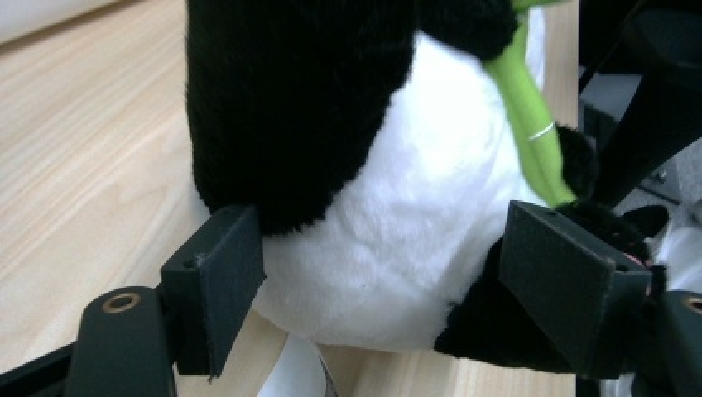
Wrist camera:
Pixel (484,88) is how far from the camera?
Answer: Roughly 0.116 meters
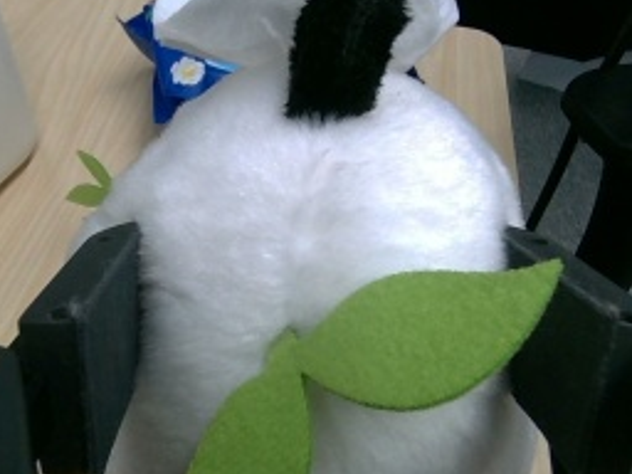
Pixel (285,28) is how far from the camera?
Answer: Roughly 0.115 meters
